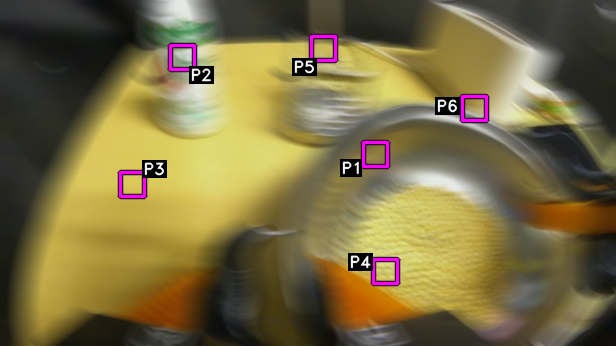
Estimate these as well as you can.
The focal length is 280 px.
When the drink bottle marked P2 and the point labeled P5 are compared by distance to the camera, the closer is the drink bottle marked P2.
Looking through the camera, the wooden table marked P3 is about 23.6 cm away.
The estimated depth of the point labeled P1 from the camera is 22.4 cm.
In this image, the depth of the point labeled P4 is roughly 19.2 cm.
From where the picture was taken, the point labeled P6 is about 38.7 cm away.
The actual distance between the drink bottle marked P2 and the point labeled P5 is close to 17.0 cm.
